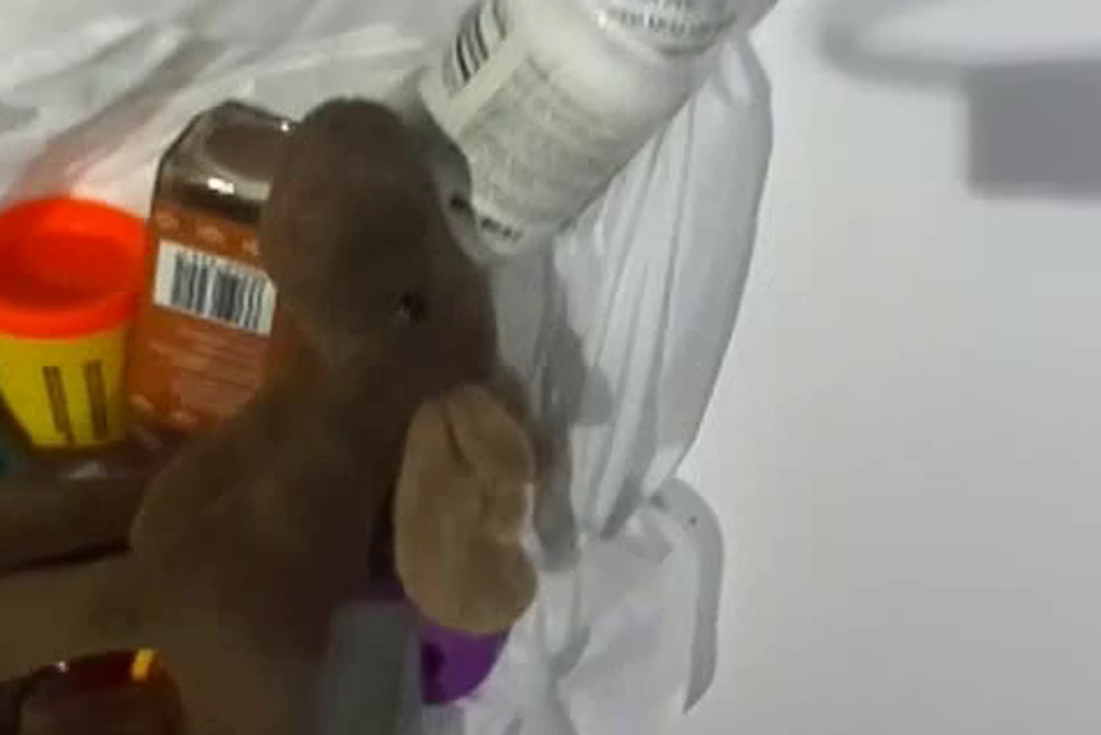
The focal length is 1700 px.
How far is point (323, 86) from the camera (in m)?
0.429
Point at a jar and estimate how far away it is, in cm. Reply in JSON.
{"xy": [205, 330], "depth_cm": 42.5}
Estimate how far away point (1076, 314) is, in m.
0.440
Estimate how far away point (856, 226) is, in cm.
43.3
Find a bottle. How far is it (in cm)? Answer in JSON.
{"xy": [575, 73], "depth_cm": 38.0}
